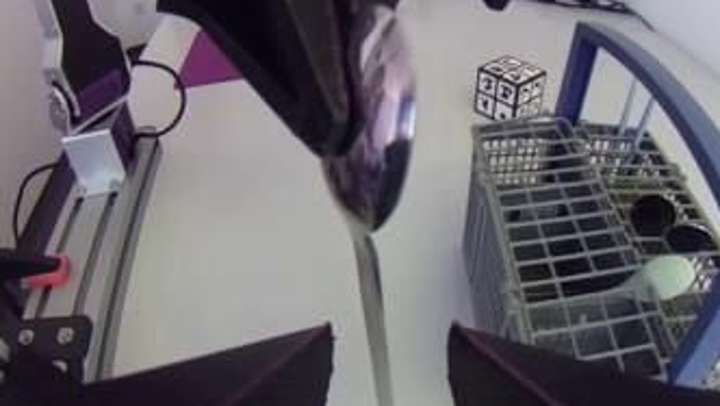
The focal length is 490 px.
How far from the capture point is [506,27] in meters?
0.813

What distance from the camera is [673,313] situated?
214 mm

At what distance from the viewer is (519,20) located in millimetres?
840

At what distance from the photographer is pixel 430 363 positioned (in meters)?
0.338

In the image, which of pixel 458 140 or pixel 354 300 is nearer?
pixel 354 300

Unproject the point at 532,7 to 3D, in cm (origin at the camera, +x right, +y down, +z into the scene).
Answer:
(34.3, -39.8, 90.1)

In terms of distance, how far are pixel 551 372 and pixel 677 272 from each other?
0.639 feet

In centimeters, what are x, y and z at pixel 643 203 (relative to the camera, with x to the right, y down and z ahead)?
(17.3, 0.0, 26.7)

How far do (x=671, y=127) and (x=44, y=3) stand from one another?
73.2 centimetres

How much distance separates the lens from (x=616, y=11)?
35.51 inches

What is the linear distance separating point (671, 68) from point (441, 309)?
65.1 cm

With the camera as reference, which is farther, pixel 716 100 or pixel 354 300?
pixel 716 100

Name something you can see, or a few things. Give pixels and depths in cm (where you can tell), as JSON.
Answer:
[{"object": "small black-and-white marker cube", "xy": [508, 81], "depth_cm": 52.9}, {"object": "spoon", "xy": [371, 213]}]

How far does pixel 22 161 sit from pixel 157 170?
1604 millimetres

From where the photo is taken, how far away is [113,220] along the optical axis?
415 mm

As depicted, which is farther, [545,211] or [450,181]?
[450,181]

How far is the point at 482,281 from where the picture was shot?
33.3cm

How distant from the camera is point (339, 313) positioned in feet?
1.235
